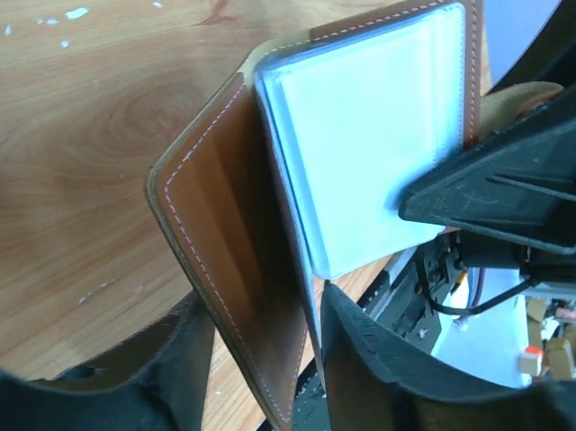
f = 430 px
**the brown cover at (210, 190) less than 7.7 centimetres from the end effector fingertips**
yes

